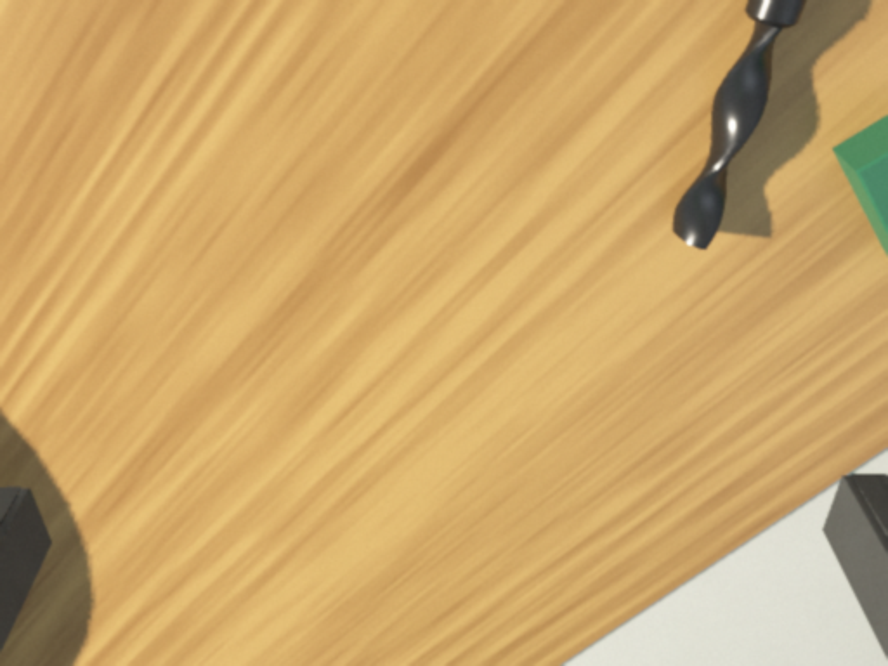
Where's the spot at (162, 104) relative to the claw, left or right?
Left, I think.

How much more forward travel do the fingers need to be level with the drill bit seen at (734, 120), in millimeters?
About 104 millimeters, forward only.

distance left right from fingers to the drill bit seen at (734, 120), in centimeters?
6.6 centimeters right or so.

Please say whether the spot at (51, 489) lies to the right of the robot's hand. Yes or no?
No

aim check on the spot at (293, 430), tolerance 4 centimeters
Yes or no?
No

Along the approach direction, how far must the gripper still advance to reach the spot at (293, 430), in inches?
The spot at (293, 430): 4.3 inches.

